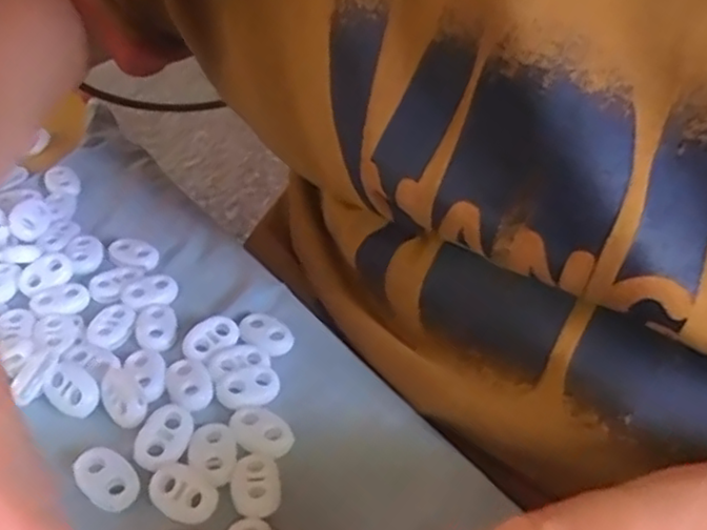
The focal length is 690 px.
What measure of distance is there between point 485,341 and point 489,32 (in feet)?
0.318

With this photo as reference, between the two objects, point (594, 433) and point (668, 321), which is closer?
point (668, 321)

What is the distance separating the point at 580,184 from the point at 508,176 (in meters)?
0.019

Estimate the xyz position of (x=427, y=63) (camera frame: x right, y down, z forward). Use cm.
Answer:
(2.1, -5.7, 19.8)

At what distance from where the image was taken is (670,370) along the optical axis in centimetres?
20.5

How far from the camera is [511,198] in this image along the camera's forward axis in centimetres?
19.2

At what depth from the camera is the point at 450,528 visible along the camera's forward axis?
0.199 metres

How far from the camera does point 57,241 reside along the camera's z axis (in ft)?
0.951

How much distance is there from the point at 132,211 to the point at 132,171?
4.0 cm

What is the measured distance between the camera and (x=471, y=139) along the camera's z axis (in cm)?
19.5

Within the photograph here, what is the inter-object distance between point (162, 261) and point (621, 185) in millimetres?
186

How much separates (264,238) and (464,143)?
17.9 cm

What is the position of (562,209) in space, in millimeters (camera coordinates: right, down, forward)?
(55, -14, 187)

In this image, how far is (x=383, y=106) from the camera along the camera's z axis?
0.677 ft

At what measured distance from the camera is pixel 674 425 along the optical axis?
20.1 centimetres

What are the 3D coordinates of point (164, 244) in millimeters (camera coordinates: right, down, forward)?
(-83, -9, 297)

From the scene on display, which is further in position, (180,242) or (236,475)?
(180,242)

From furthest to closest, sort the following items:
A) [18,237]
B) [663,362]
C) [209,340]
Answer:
[18,237], [209,340], [663,362]

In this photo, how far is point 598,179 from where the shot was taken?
180mm

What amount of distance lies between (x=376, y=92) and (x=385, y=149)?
0.017 metres

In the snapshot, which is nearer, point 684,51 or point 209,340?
point 684,51

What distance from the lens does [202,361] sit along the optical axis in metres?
0.242

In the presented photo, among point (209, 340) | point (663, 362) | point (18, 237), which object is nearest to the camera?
point (663, 362)
